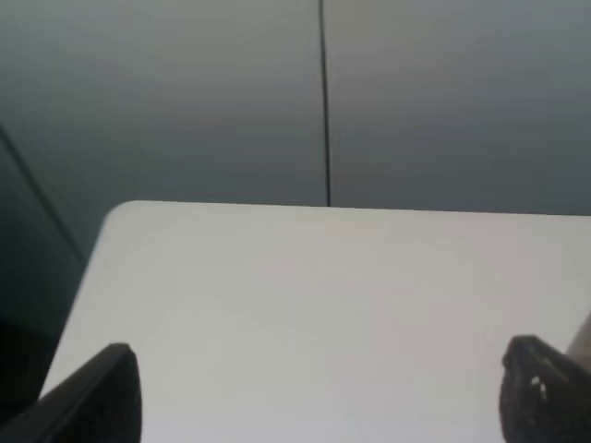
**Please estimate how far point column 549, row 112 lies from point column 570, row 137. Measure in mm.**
Best guess: 51 millimetres.

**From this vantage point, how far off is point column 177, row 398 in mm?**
Maybe 491 millimetres.

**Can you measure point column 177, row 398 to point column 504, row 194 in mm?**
511 millimetres or so.

